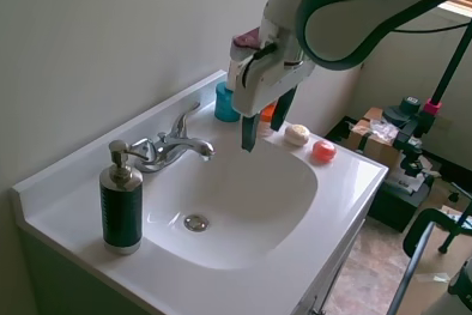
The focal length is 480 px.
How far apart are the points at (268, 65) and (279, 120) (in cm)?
17.9
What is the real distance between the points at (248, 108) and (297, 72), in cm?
13.4
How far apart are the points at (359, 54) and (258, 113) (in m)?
0.228
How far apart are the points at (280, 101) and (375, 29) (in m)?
0.311
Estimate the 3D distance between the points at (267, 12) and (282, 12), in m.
0.029
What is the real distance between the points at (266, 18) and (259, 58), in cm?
6.1
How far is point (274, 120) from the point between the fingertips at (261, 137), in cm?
4.3
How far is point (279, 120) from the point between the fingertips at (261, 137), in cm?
4.6
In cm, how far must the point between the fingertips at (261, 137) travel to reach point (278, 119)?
4.6
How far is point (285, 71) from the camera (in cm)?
75.2
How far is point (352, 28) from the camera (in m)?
0.548
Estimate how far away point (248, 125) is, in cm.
79.1
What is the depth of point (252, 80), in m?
0.690
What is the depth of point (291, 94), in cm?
83.7
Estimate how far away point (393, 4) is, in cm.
52.3
